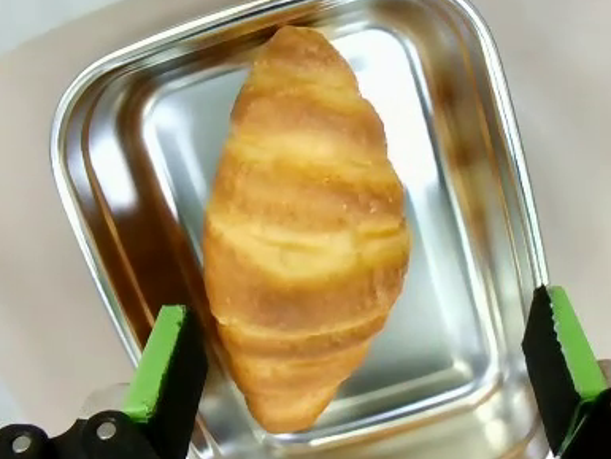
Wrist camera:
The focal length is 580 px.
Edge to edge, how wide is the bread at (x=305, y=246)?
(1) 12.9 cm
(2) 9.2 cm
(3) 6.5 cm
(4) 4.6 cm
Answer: (3) 6.5 cm
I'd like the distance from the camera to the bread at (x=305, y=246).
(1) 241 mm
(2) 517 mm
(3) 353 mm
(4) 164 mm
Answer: (4) 164 mm
